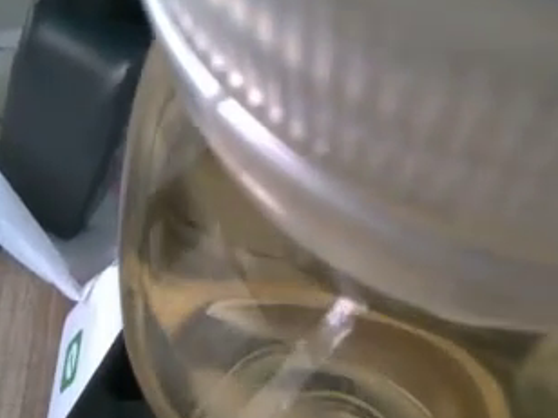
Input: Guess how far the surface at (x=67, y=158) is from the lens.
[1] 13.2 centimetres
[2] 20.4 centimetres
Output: 2
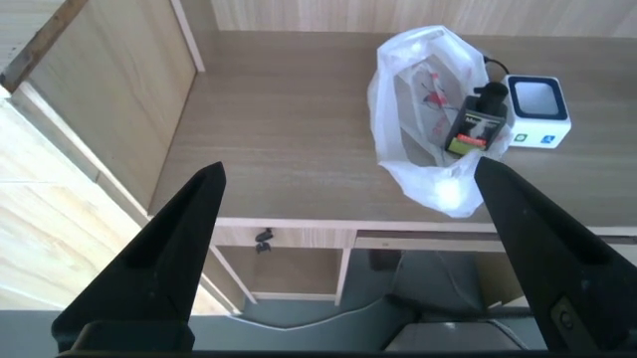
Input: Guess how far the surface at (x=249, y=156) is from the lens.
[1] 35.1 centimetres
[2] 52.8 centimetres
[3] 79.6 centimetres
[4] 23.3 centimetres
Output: 2
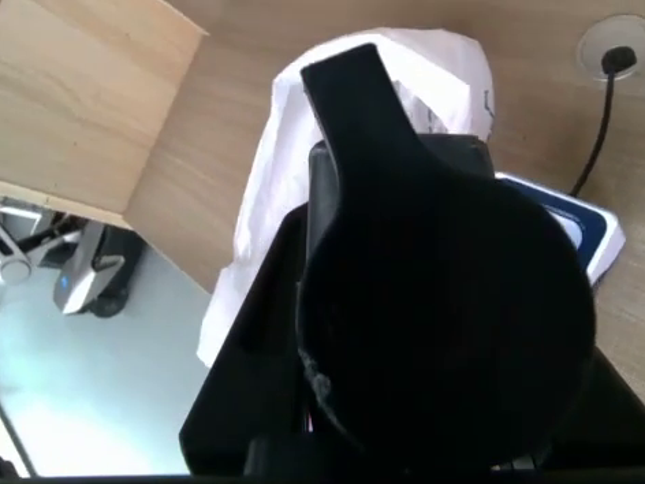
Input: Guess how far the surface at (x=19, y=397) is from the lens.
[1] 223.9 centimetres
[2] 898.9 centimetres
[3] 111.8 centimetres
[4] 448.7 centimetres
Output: 1
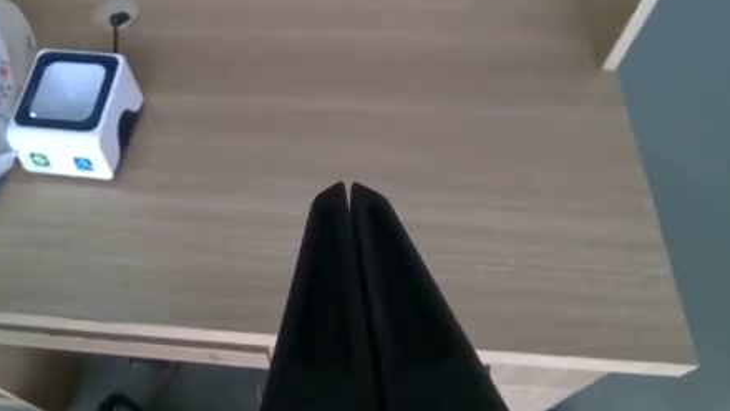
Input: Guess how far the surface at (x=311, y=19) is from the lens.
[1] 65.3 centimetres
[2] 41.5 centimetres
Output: 1
